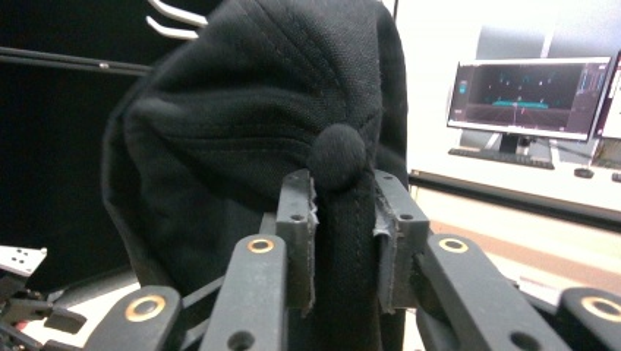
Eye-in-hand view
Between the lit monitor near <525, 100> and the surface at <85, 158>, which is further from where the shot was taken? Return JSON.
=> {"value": "lit monitor near <525, 100>"}
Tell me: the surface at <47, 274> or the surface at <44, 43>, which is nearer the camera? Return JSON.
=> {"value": "surface at <44, 43>"}
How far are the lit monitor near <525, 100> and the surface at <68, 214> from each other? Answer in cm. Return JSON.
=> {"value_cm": 193.6}
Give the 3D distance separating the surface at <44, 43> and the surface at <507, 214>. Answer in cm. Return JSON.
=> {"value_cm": 166.5}
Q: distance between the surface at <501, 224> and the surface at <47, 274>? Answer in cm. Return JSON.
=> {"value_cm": 166.6}
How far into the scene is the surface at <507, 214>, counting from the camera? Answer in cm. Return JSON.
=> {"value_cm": 122.9}
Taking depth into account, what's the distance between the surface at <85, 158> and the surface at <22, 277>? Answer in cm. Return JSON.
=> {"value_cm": 87.8}
